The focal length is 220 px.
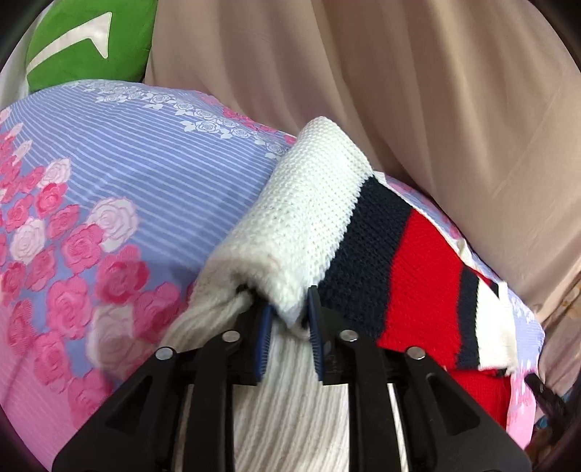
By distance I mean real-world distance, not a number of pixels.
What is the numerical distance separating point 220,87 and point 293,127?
4.97 inches

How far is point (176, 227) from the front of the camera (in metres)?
0.124

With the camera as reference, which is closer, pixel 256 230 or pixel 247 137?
pixel 256 230

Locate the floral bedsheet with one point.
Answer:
(109,174)

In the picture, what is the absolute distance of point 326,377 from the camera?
0.066 m

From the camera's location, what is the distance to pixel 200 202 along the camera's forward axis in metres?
0.140

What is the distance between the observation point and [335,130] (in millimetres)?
183

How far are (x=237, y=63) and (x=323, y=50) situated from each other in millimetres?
121

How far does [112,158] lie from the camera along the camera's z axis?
0.411ft

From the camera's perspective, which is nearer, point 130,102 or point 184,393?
point 184,393

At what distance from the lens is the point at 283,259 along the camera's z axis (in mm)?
109

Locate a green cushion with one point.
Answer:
[87, 40]

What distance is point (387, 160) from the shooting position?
0.313 m

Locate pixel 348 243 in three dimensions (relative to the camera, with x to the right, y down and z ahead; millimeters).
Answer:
(41, 3, 152)

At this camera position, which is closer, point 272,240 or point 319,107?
point 272,240

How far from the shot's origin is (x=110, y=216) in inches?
4.20

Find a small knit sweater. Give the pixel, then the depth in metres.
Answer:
(363, 232), 0.160 metres

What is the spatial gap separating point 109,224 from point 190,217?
54 mm

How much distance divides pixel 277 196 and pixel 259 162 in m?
0.064

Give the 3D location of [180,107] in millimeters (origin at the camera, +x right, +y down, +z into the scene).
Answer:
(-113, -137, 184)
